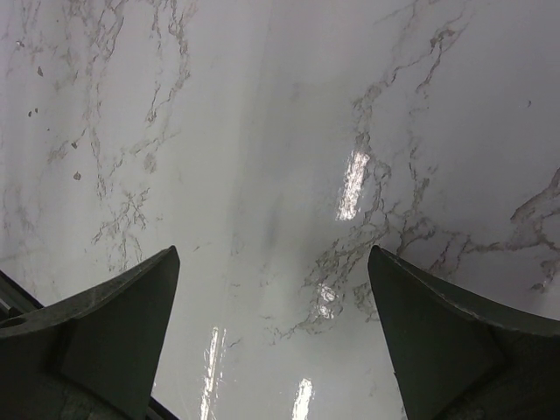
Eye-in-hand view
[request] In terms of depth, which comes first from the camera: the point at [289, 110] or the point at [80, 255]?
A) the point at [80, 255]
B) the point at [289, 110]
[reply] B) the point at [289, 110]
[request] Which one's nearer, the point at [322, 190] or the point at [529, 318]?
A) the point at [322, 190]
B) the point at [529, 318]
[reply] B) the point at [529, 318]
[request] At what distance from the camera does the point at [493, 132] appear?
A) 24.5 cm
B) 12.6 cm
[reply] B) 12.6 cm
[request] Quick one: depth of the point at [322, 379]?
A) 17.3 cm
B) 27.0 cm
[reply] A) 17.3 cm
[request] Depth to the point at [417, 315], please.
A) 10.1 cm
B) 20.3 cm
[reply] A) 10.1 cm
